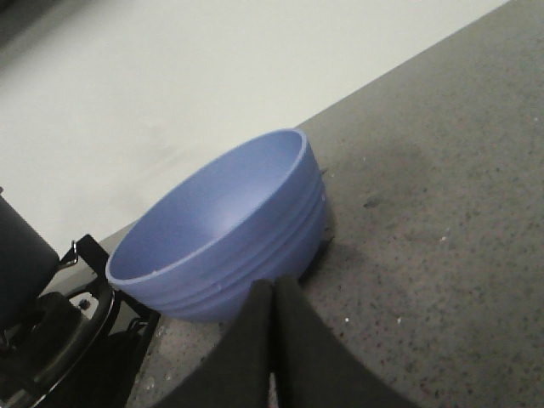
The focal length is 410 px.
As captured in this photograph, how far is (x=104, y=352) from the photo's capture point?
0.32 m

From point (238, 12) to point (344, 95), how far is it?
0.561 feet

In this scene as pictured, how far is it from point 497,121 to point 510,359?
187 mm

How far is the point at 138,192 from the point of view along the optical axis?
61.9cm

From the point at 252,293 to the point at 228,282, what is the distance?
10.5 centimetres

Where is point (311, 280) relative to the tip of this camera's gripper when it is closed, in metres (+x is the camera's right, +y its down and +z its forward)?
(0.021, 0.020, 0.135)

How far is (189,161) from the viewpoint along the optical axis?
0.60 meters

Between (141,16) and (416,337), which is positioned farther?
(141,16)

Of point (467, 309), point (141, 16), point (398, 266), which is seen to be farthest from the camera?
point (141, 16)

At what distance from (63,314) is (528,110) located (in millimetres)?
397

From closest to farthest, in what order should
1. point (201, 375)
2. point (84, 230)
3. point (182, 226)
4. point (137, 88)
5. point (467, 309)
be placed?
1. point (201, 375)
2. point (467, 309)
3. point (182, 226)
4. point (137, 88)
5. point (84, 230)

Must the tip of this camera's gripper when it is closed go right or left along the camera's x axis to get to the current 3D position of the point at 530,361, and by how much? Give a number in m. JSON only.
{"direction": "right", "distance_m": 0.088}

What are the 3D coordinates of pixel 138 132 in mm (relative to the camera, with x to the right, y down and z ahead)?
(-190, -88, 581)

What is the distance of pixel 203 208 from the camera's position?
32.5 centimetres

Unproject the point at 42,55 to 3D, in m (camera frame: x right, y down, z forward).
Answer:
(-0.300, -0.180, 0.542)

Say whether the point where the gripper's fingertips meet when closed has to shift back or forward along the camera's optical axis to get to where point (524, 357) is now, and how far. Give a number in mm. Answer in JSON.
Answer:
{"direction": "forward", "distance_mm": 31}

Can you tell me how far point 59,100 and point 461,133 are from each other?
0.51 metres

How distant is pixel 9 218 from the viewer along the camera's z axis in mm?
338

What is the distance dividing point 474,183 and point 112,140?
491 mm

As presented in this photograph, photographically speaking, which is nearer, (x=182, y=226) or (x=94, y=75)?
(x=182, y=226)

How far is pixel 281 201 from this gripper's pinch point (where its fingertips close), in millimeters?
91

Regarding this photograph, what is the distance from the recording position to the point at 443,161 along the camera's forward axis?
0.28 m

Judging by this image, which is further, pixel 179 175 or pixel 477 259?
pixel 179 175

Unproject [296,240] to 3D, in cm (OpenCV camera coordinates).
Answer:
(1.1, 2.4, 21.6)

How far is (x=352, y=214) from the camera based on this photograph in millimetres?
289

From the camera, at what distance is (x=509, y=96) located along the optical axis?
0.31m

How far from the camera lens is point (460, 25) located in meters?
0.52
